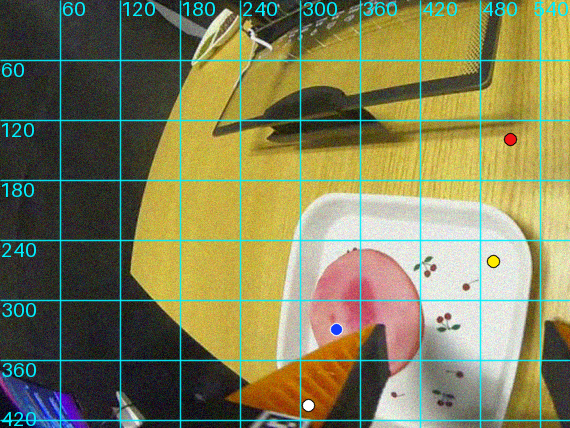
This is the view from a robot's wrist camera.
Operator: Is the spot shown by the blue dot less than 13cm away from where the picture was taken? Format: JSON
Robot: {"result": false}
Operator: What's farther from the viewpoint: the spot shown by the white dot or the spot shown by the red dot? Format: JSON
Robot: {"result": "spot shown by the red dot"}
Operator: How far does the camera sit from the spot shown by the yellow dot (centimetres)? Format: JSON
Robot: {"result_cm": 14.9}
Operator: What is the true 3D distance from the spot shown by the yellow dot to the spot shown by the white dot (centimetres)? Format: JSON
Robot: {"result_cm": 11.4}
